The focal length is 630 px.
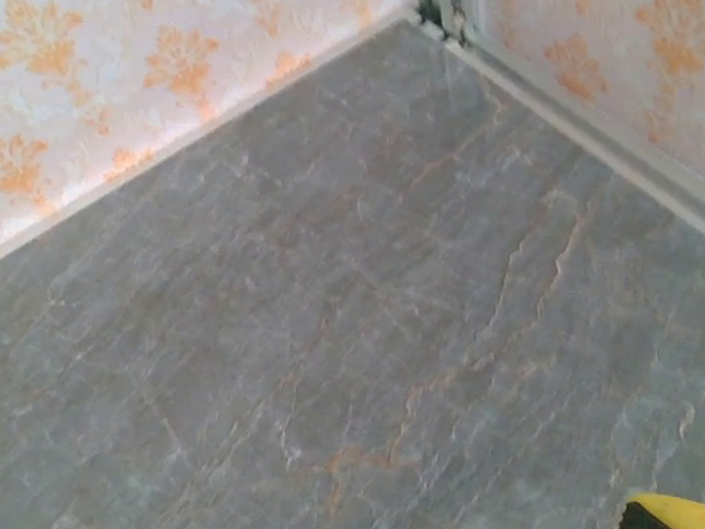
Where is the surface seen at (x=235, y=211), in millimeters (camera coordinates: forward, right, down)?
(393, -74, -33)

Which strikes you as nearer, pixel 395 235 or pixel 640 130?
pixel 395 235

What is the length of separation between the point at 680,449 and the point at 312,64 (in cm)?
35.0

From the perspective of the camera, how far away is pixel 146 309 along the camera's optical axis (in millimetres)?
363

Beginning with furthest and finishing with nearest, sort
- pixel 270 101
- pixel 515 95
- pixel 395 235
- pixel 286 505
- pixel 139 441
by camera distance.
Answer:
pixel 270 101 > pixel 515 95 > pixel 395 235 > pixel 139 441 > pixel 286 505

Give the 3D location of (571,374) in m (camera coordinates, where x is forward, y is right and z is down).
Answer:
(0.285, 0.097, 0.049)

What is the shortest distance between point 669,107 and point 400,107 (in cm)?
15.6

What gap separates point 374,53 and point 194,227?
0.183 m

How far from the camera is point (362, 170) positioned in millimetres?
389

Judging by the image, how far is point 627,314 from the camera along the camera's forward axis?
29.6cm

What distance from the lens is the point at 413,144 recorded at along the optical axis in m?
0.391

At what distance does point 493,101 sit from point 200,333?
22.7 cm

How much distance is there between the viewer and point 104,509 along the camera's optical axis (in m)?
0.294

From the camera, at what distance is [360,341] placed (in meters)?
0.318

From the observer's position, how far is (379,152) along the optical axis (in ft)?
1.294

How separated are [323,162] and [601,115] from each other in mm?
165

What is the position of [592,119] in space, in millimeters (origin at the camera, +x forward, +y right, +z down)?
(373, 137, -83)

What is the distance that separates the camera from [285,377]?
0.315 meters

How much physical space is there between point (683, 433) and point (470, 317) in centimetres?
10.1

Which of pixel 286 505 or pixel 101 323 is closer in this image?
pixel 286 505

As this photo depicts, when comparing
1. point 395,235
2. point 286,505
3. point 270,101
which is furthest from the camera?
point 270,101

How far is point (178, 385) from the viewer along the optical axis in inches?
12.85

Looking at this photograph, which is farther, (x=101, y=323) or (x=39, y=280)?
(x=39, y=280)
